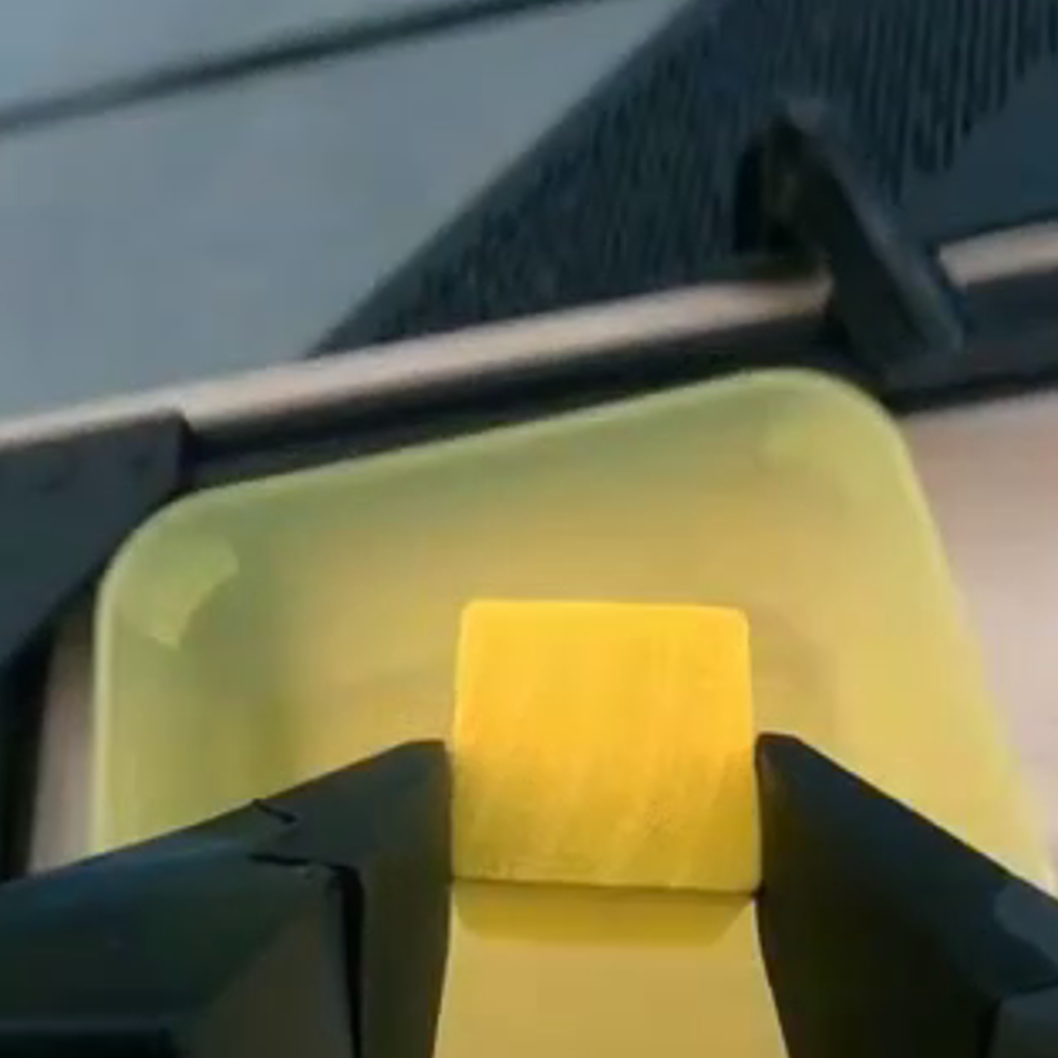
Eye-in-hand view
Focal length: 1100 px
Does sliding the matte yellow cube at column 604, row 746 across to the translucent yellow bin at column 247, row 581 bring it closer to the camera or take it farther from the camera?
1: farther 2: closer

1

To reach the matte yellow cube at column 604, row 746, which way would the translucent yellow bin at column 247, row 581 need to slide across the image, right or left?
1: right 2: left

1

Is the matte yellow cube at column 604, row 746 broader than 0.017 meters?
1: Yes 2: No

1

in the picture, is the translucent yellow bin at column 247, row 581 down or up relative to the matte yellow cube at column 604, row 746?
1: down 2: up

2

